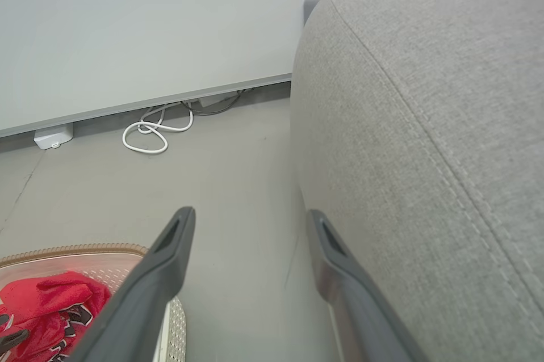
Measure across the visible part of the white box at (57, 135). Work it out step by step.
Actual span ≈ 10.0 cm
Edge pixels: (34, 141), (72, 133)
Span in the image = √((72 - 34)² + (141 - 133)²) = 39 px
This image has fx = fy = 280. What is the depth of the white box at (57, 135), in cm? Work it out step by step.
Depth = focal length × actual span / span in the image = 280 × 10.0 / 39 = 71.8 cm
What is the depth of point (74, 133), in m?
0.78
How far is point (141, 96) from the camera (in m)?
0.68
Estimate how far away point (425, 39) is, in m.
0.18
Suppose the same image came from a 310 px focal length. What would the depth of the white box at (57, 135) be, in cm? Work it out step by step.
Depth = focal length × actual span / span in the image = 310 × 10.0 / 39 = 79.5 cm
